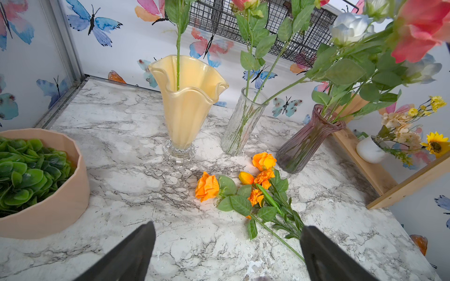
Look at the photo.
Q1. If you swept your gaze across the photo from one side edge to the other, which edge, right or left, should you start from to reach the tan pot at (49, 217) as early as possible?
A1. left

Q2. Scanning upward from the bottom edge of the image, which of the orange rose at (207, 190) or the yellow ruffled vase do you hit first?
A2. the orange rose

